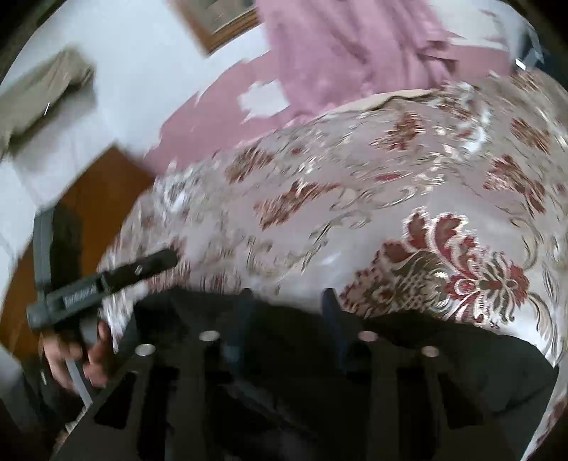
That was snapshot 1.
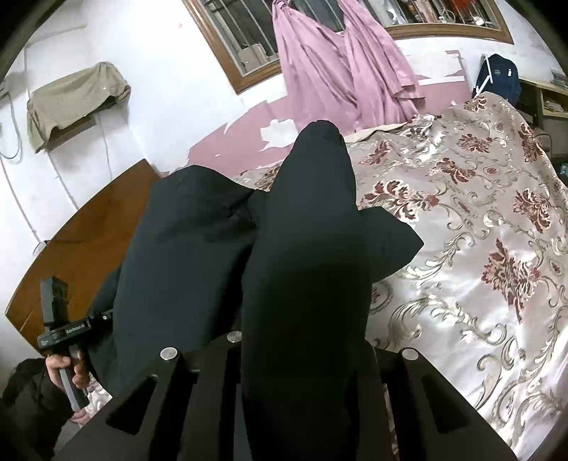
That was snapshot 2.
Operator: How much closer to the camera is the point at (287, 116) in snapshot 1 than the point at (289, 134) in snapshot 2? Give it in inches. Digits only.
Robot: 10.9
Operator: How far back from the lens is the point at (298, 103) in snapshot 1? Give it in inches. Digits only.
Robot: 28.8
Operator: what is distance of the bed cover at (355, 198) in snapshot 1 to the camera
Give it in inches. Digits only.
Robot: 10.3
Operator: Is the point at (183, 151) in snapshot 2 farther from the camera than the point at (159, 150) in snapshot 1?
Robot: Yep.
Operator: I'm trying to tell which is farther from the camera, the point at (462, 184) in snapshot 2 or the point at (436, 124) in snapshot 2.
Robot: point at (436, 124) in snapshot 2
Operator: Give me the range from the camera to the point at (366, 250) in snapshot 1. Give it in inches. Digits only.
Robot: 8.0
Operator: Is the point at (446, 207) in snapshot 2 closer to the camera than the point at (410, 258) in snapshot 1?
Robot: Nope.
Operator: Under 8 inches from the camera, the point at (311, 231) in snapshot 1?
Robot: Nope.
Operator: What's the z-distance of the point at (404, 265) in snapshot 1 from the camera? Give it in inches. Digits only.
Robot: 6.7
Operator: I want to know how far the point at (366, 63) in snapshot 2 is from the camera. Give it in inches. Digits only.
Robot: 27.0
